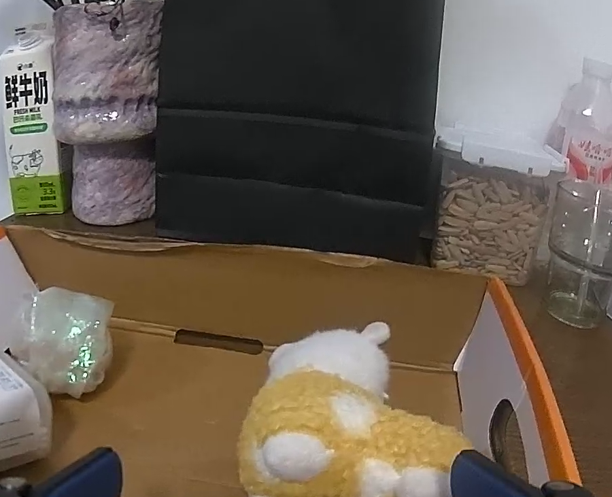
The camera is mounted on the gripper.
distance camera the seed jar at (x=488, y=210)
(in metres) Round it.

0.42 m

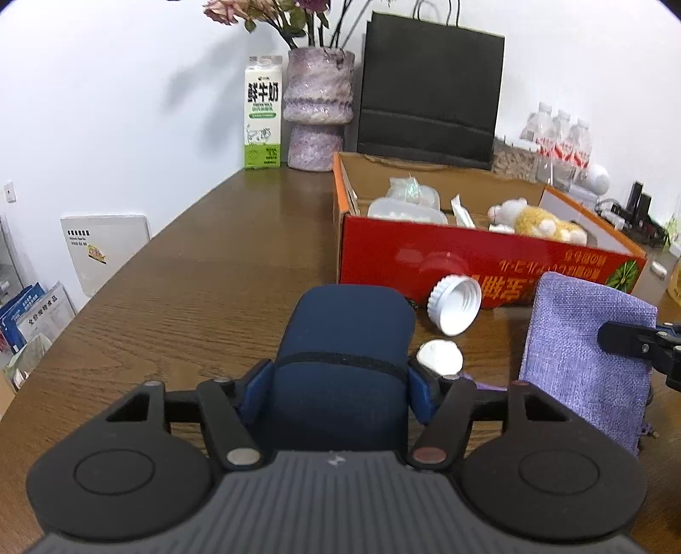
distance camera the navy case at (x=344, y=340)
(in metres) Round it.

0.14 m

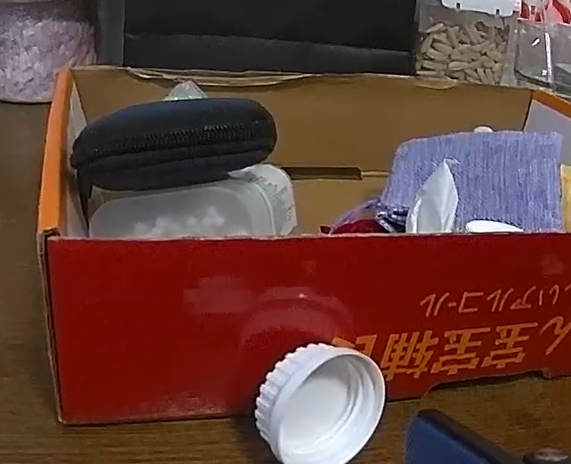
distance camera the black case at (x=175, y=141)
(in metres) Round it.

0.22 m

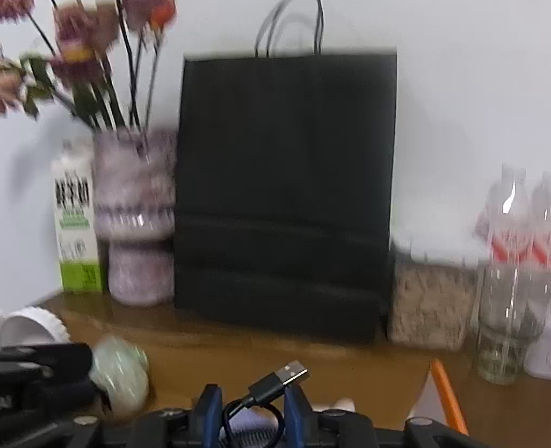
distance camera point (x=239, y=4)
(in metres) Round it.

0.52 m

